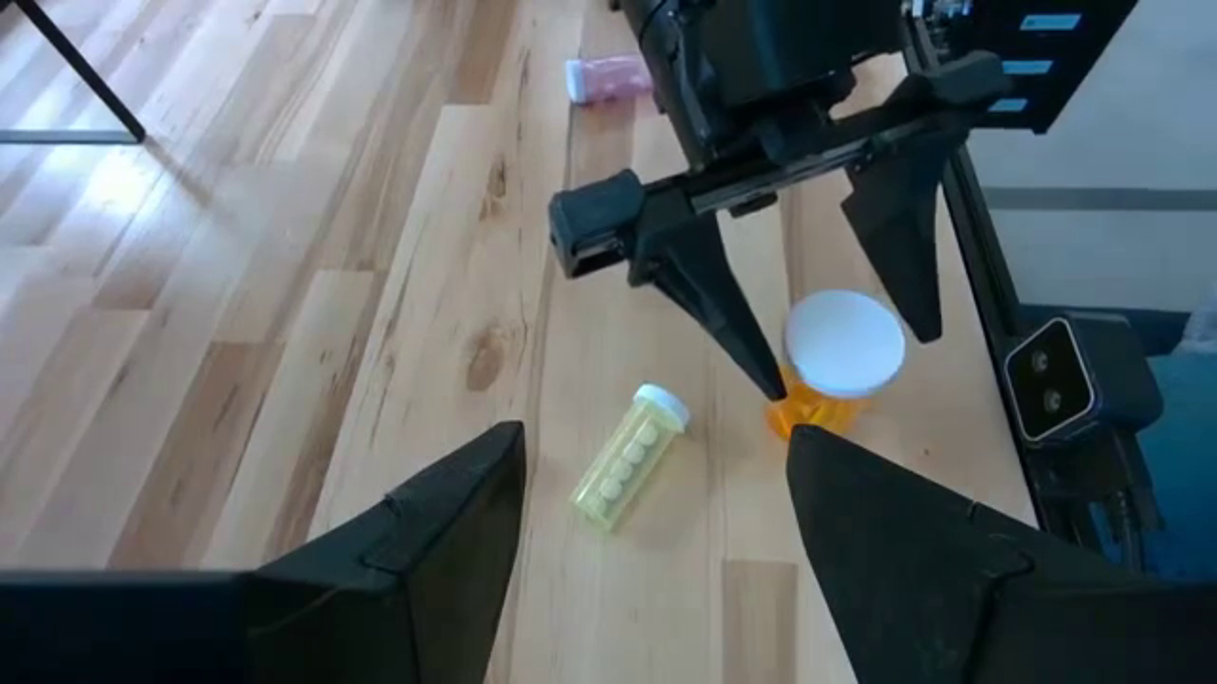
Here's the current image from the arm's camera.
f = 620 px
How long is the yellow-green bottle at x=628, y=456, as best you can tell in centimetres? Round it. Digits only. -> 7
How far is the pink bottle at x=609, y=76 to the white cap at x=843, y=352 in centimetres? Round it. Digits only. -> 26
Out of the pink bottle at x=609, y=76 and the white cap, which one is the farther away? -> pink bottle
